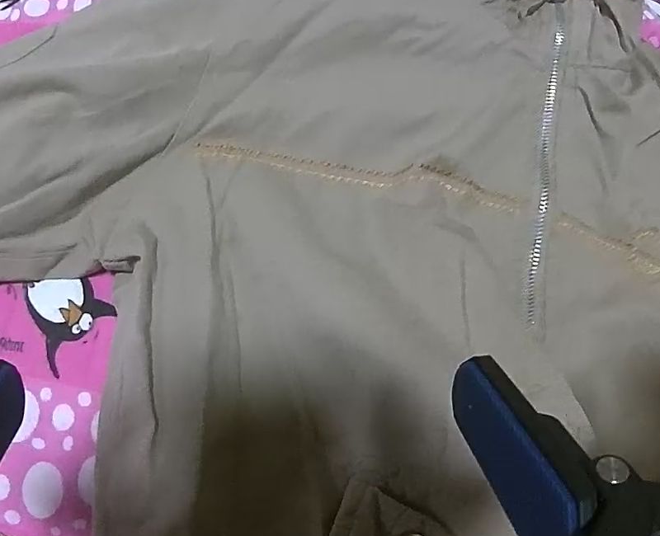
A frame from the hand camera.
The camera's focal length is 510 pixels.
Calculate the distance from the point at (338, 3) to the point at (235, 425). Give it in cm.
around 19.1 cm
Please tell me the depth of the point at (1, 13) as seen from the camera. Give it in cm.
around 22.6 cm
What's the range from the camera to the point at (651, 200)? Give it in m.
around 0.217 m
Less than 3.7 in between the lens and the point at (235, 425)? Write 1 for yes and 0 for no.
0
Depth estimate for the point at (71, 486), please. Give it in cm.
around 17.6 cm
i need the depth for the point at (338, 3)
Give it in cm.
around 21.7 cm
